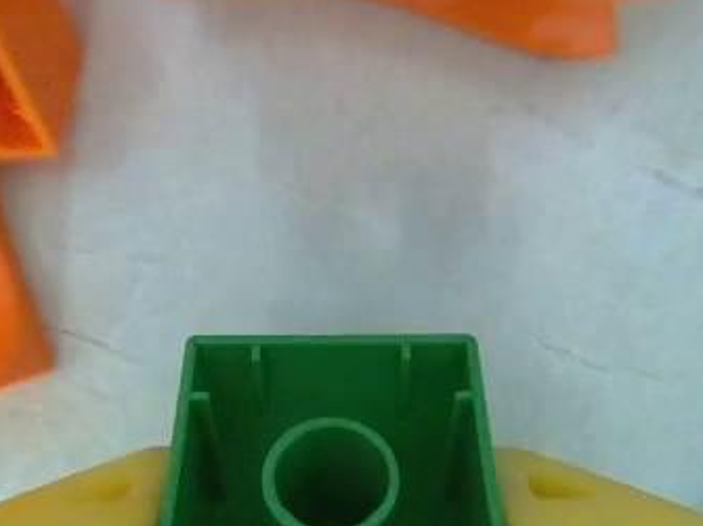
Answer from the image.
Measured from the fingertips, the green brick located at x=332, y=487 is 0.1 cm away.
